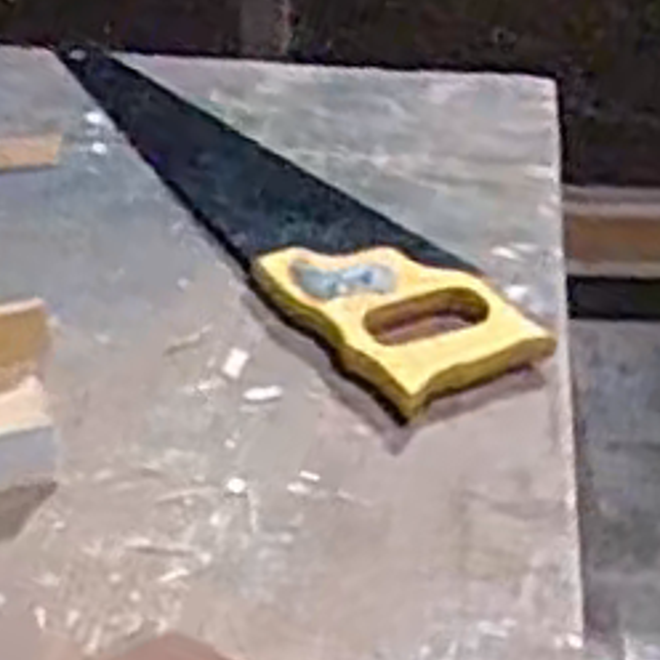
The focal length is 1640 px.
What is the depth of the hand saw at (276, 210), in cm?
99.6
